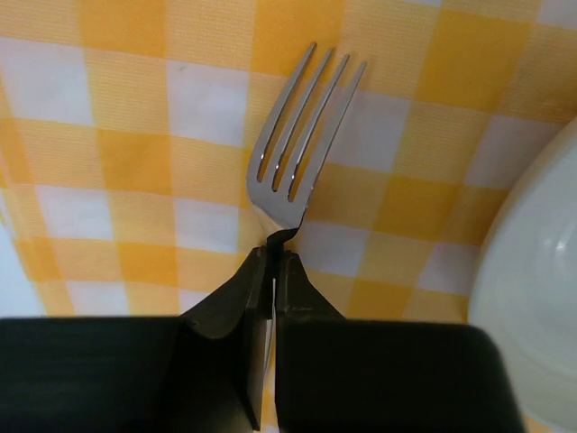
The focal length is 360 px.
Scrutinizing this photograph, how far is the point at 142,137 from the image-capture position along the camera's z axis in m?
0.13

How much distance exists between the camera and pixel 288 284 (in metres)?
0.10

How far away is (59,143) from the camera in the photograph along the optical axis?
12.7cm

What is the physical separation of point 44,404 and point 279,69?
0.10m

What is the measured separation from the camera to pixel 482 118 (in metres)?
0.11

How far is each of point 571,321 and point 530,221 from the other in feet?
0.20

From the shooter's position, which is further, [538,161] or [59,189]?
[59,189]

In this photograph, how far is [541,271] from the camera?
13.9 cm

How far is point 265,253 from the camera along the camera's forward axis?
0.14 metres

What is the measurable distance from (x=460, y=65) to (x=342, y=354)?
0.345 ft

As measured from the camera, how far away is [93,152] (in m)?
0.13

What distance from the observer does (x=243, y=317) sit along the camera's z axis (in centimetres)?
8.0

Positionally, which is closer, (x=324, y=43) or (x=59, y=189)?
(x=324, y=43)

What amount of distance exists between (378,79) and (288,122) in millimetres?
31

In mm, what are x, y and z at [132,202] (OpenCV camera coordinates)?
(-62, -7, 140)

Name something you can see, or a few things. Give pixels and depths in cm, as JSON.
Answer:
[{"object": "silver fork", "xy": [302, 135], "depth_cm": 12.0}]

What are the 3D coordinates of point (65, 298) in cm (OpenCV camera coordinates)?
(-10.8, 3.8, 17.0)
